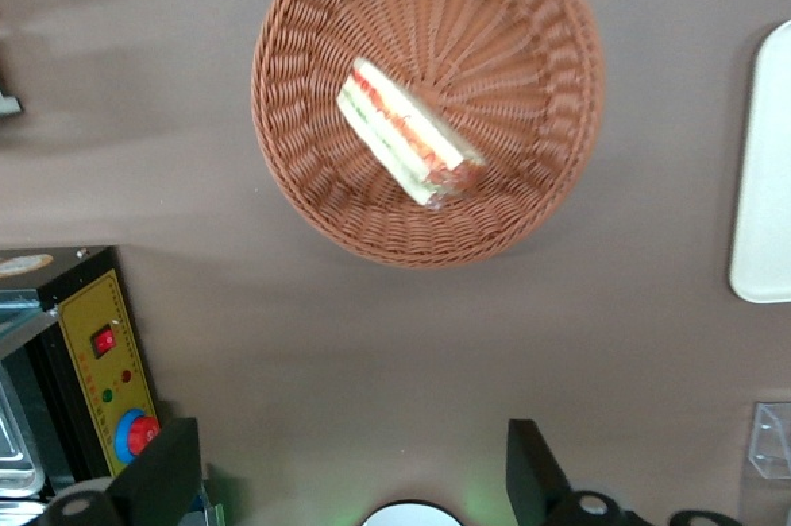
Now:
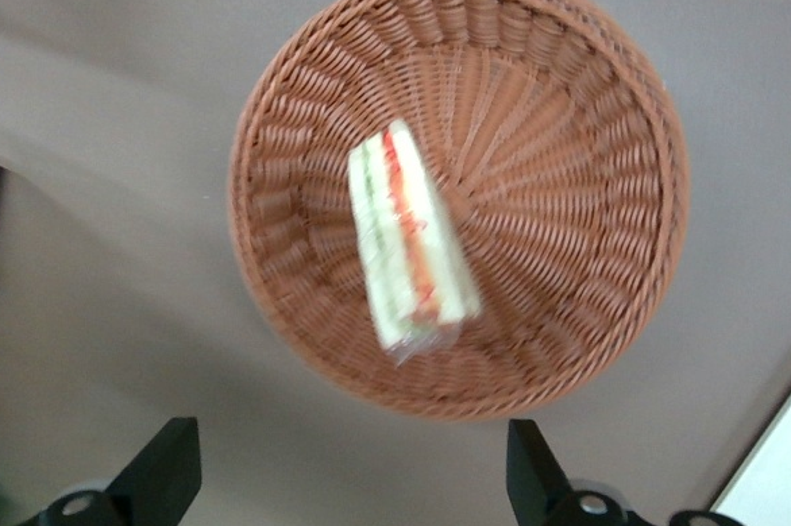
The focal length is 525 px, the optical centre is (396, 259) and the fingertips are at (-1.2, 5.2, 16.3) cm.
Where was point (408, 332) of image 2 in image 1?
[432, 187]
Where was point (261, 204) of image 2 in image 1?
[296, 168]
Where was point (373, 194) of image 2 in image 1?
[366, 117]
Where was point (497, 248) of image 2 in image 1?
[474, 112]
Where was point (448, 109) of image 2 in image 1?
[388, 31]
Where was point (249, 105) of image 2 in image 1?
[253, 104]
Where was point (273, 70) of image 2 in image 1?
[257, 70]
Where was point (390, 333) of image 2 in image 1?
[421, 194]
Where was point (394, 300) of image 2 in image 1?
[413, 172]
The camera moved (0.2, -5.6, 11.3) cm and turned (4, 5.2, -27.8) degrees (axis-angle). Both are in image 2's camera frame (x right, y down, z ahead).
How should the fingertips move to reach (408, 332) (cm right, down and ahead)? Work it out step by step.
Same point in image 1: (432, 187)
Lens distortion: small
Without the rotation = (432, 187) rotated by (-4, -5.2, 27.8) degrees = (406, 236)
Parallax in y = 236 − 332 = -96 px
Pixels from centre = 236 − 259 = -23 px
Depth = (focal length × move down − pixels from centre × move ahead) / parallax = (525 × (-5.6) − (-23) × 11.3) / (-96) = (-2940 − (-259.9)) / (-96) = -2680.1 / (-96) = 27.9 cm
Right of the camera = (x − centre x) × depth / focal length = (408 − 396) × 27.9 / 525 = 0.6 cm
Down from the camera = (y − centre y) × depth / focal length = (332 − 259) × 27.9 / 525 = 3.9 cm
Offset = (right, down, depth) − fingertips = (0.6, 3.9, 27.9) − (-1.2, 5.2, 16.3) = (1.8, -1.3, 11.6) cm
Is that point where the fingertips would close? no
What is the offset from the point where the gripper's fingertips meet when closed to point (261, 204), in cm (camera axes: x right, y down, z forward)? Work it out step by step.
Same point in image 1: (296, 168)
Lens distortion: small
Without the rotation = (296, 168) rotated by (-4, -5.2, 27.8) degrees = (295, 155)
Parallax in y = 155 − 204 = -49 px
Pixels from centre = 155 − 259 = -104 px
Depth = (focal length × move down − pixels from centre × move ahead) / parallax = (525 × (-5.6) − (-104) × 11.3) / (-49) = (-2940 − (-1175.2)) / (-49) = -1764.8 / (-49) = 36.0 cm
Right of the camera = (x − centre x) × depth / focal length = (261 − 396) × 36.0 / 525 = -9.3 cm
Down from the camera = (y − centre y) × depth / focal length = (204 − 259) × 36.0 / 525 = -3.8 cm
Offset = (right, down, depth) − fingertips = (-9.3, -3.8, 36.0) − (-1.2, 5.2, 16.3) = (-8.1, -9.0, 19.7) cm
Is that point where the fingertips would close? no
